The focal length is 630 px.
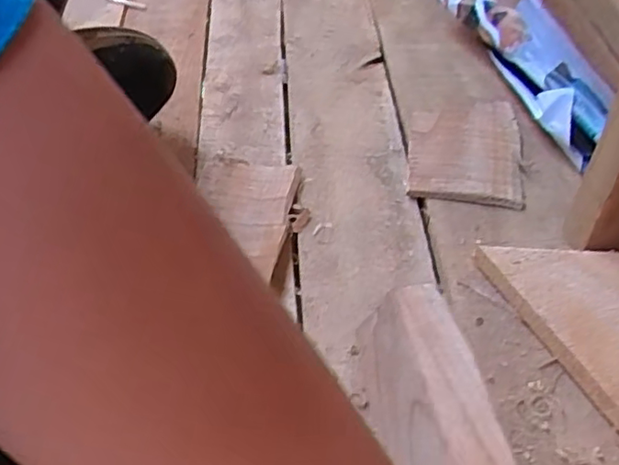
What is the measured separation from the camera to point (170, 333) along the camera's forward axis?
0.474ft

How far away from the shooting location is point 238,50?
591 mm

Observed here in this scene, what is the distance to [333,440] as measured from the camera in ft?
0.533

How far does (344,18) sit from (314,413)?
52.5 centimetres

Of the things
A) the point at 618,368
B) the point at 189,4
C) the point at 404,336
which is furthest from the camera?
the point at 189,4

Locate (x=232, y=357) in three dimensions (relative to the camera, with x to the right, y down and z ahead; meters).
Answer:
(-0.019, 0.030, 0.152)

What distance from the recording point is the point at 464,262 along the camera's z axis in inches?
16.20

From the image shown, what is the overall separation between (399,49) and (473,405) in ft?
1.284

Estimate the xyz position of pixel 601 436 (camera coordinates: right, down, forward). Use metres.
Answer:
(0.155, 0.108, 0.335)

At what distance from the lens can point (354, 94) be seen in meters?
0.544

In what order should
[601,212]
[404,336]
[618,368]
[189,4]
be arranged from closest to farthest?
[404,336]
[618,368]
[601,212]
[189,4]

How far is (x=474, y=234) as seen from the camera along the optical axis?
1.398ft

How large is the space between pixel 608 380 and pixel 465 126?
0.230 meters

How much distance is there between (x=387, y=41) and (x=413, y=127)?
0.132 meters

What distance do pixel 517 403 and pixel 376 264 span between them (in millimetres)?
124

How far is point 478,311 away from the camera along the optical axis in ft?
1.271

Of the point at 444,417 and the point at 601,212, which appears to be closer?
the point at 444,417

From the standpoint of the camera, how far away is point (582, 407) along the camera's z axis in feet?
1.136

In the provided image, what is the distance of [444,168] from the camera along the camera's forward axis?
46.2cm

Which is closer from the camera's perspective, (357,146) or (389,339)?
(389,339)

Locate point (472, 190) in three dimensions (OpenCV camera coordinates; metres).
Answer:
(0.116, -0.030, 0.448)

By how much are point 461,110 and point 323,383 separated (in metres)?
0.393

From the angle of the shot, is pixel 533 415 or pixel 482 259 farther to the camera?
pixel 482 259
